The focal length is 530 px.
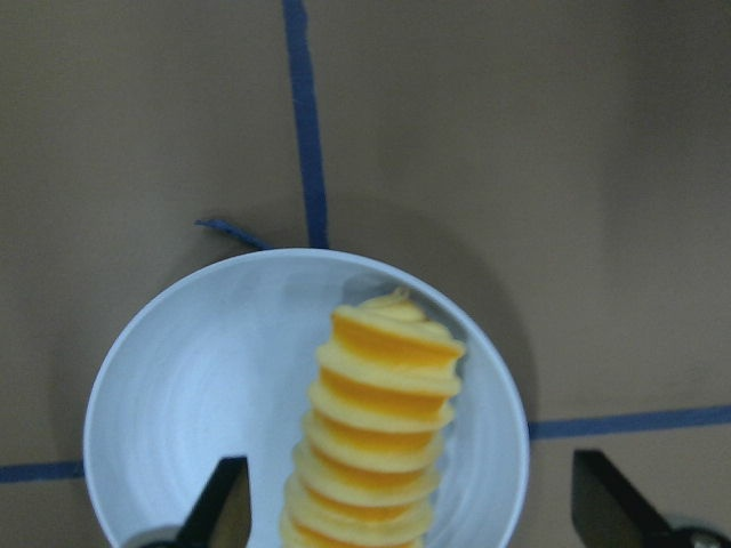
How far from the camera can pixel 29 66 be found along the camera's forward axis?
0.229 metres

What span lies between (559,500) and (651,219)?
0.478ft

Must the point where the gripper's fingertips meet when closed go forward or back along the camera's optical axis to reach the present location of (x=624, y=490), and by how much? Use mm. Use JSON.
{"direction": "back", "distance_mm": 39}

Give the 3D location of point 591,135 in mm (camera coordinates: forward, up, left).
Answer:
(227, 59, -95)

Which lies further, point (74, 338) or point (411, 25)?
point (74, 338)

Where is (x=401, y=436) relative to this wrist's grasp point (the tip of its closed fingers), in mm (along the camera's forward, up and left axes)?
(57, -9, -2)

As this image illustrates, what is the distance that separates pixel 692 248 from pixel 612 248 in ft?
0.116

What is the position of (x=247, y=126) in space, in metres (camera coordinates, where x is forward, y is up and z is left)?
(0.231, 0.064, 0.052)

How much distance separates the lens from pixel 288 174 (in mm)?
235

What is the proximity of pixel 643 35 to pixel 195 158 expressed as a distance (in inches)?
7.71

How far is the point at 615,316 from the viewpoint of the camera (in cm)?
24.5

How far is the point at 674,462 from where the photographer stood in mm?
261

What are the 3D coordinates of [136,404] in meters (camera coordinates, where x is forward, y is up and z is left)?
(0.248, -0.061, 0.108)

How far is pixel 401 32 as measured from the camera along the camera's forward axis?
220mm

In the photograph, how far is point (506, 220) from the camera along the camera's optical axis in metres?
0.236

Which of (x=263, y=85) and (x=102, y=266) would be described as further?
(x=102, y=266)

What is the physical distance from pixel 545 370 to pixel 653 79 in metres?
0.136

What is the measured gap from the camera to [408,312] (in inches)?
8.70

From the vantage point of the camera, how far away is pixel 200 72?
22.7 centimetres

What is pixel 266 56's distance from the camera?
0.224 meters

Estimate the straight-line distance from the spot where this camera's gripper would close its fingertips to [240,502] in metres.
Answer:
0.050

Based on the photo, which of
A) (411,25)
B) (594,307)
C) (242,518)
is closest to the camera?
(242,518)

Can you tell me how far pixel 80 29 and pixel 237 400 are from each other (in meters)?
0.179

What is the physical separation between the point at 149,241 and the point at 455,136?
0.146 metres

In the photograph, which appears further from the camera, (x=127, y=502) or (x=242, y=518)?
(x=127, y=502)

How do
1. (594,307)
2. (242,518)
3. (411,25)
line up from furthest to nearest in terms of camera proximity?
1. (594,307)
2. (411,25)
3. (242,518)

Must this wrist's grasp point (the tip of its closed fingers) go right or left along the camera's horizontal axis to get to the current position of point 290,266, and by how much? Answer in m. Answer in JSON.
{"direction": "left", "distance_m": 0.044}
